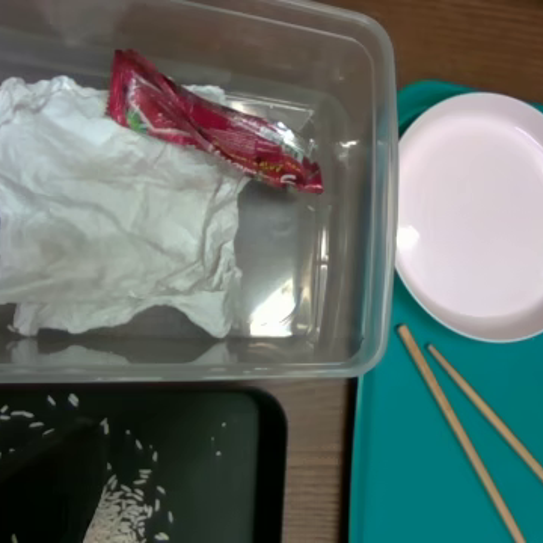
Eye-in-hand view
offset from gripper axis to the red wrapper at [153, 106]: 4.3 inches to the left and 1.4 inches up
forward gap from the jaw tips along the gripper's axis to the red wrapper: 8.8 inches
